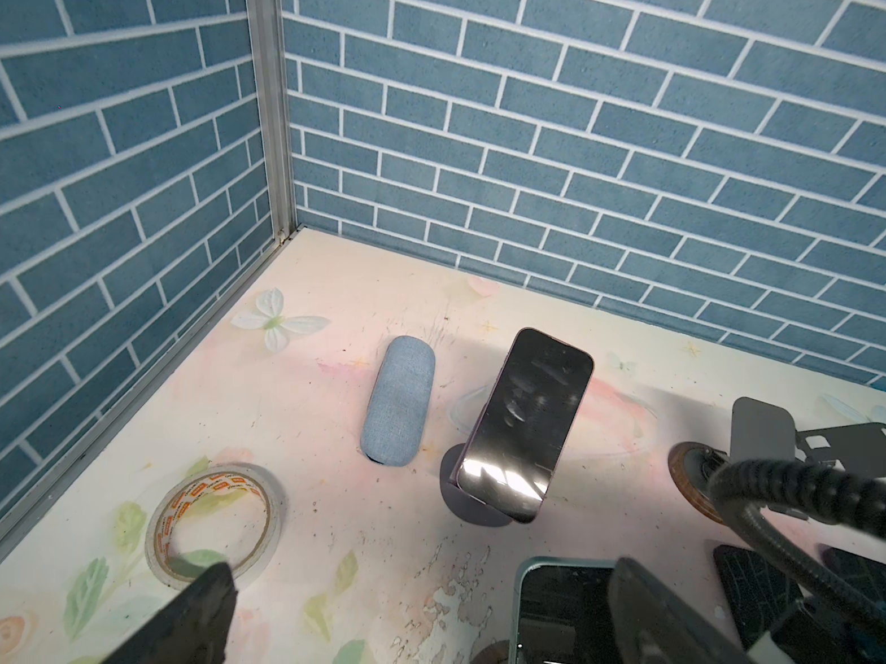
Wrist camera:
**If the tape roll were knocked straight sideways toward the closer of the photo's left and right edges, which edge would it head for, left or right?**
left

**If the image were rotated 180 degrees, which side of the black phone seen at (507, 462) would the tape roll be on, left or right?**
right

